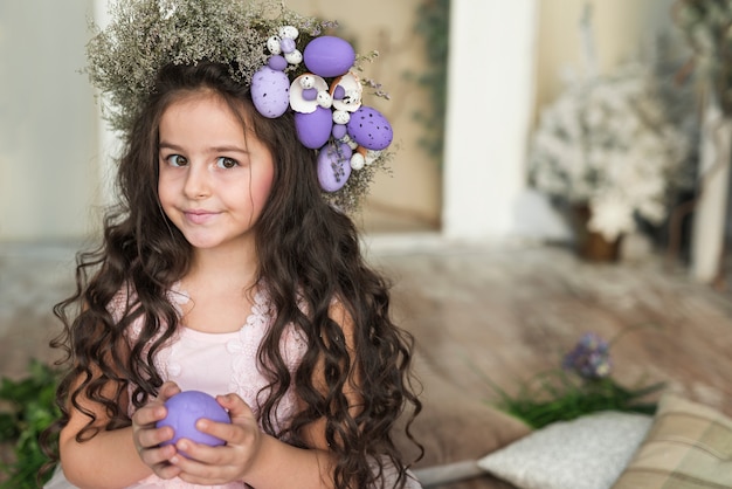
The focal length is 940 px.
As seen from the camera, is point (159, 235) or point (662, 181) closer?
point (159, 235)

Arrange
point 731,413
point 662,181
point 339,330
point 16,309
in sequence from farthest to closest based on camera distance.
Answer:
1. point 662,181
2. point 16,309
3. point 731,413
4. point 339,330

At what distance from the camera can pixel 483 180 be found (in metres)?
4.89

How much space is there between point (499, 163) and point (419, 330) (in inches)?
64.6

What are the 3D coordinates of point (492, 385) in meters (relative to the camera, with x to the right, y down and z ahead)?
(0.38, 0.43, 2.85)

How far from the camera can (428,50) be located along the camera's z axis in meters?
4.75

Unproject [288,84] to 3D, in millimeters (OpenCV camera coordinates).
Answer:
(-124, -255, 1498)

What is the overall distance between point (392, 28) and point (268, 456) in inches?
138

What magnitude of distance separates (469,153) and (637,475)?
2949 mm

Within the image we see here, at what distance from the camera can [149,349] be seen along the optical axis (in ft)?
5.32

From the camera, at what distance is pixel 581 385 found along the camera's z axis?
2828mm

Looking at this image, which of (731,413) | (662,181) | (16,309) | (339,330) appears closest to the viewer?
(339,330)

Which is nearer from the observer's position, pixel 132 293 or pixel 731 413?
pixel 132 293

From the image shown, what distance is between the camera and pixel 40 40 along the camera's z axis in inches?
164

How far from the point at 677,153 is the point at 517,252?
2.99 feet

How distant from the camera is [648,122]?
14.8 feet

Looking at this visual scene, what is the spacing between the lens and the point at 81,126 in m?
4.26

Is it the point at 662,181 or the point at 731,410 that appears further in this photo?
the point at 662,181

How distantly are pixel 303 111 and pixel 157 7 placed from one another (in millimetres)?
289

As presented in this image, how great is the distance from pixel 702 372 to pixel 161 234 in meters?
2.12

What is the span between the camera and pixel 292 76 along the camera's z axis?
1.54 m

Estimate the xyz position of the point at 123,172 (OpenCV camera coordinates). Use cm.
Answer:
(-43, -13, 167)

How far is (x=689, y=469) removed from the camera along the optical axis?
80.2 inches
